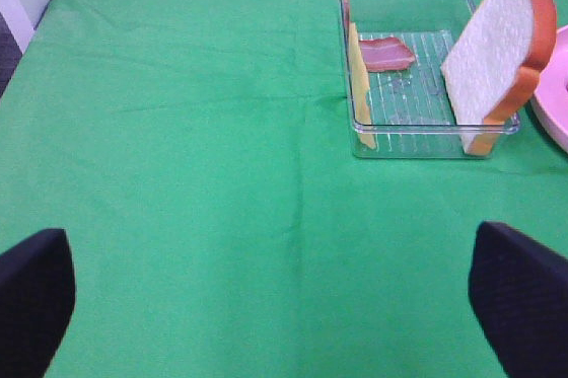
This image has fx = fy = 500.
### If you stood behind the camera looking the way it points, which hand would be on the side of the bacon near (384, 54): left or right?
right

### Moving the bacon which way, right or left, would make it less off-centre in the picture?
left

### Scanning the photo from its left edge to its right, does the centre come before or after the plate near (560, 112)?
before

